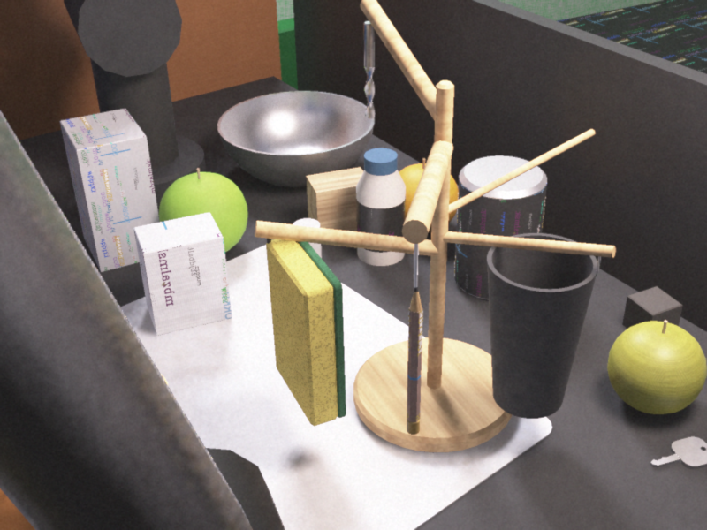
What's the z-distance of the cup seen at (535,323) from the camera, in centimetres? Approx. 57.2cm.
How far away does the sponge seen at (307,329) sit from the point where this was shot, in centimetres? Approx. 56.8cm.
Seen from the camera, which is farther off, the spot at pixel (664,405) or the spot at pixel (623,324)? The spot at pixel (623,324).
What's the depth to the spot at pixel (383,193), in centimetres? Approx. 81.9cm.
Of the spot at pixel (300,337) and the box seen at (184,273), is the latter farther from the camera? Yes.
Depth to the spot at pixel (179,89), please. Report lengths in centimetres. Approx. 120.2cm.
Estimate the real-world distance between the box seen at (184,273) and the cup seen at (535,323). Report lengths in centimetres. Approx. 31.0cm.
